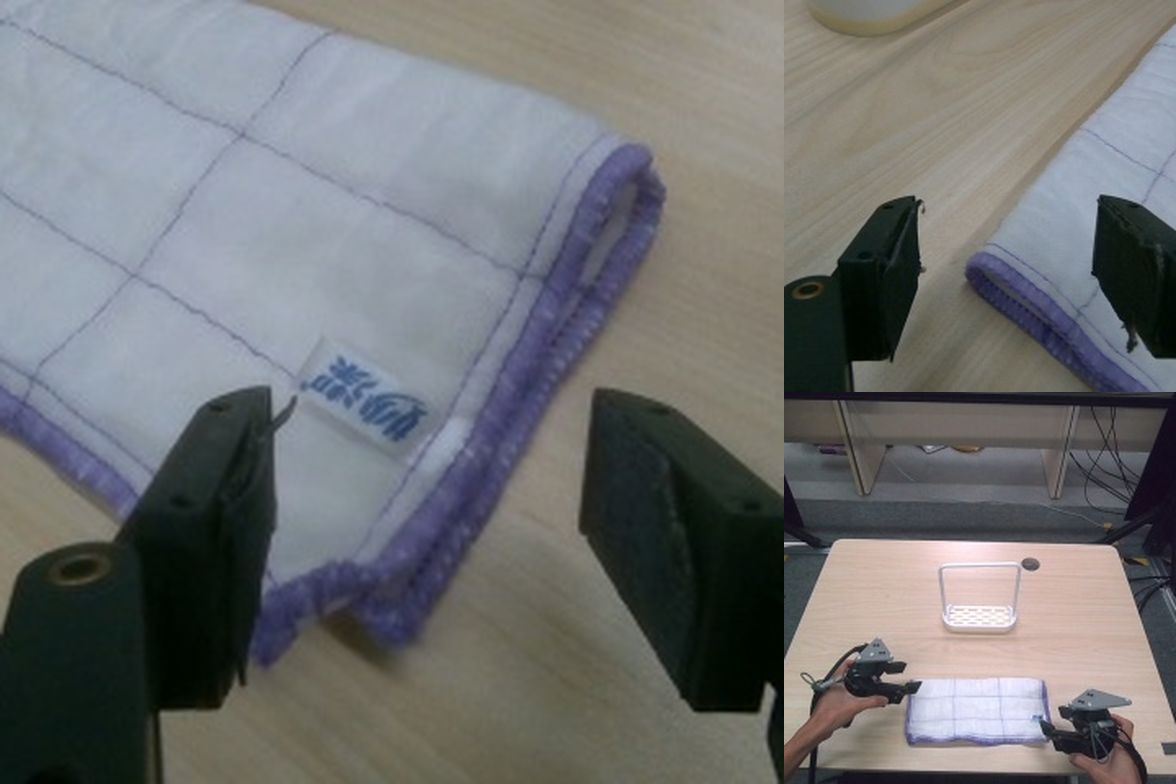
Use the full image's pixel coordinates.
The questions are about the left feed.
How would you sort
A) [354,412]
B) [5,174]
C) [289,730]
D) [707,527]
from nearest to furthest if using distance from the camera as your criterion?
[707,527], [289,730], [354,412], [5,174]

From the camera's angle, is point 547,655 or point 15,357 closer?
point 547,655

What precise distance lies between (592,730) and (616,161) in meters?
0.11

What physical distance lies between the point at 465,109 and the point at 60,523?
128 millimetres

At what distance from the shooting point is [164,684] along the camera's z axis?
67 millimetres

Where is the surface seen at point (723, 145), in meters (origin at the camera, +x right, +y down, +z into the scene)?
(0.078, -0.059, 0.171)

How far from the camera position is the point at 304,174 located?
17.2 centimetres

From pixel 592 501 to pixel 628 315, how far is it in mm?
69

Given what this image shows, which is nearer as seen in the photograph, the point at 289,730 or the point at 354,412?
the point at 289,730

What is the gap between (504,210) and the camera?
15.2cm

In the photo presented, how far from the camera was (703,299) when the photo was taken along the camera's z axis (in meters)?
0.15

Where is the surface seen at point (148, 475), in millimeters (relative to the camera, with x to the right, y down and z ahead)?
(-51, 17, 147)

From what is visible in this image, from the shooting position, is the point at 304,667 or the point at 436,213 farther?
the point at 436,213

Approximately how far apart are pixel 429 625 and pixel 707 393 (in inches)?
2.81

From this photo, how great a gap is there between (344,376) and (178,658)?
9.0 centimetres

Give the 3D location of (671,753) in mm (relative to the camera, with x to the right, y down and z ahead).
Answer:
(45, 59, 116)

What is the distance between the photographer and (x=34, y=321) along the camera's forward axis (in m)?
0.17

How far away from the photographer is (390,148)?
166 millimetres

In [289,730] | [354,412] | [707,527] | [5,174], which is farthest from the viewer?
[5,174]

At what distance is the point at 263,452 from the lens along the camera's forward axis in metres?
0.08

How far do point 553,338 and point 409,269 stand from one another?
0.04 metres

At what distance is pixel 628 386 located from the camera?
146mm

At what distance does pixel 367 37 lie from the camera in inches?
7.91
